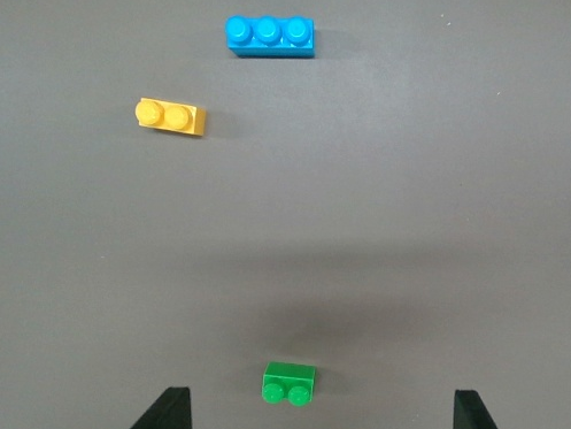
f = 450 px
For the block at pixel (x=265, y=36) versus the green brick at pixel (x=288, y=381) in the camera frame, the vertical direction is up.
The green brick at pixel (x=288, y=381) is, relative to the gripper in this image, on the left.
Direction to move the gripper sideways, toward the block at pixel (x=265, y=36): left.
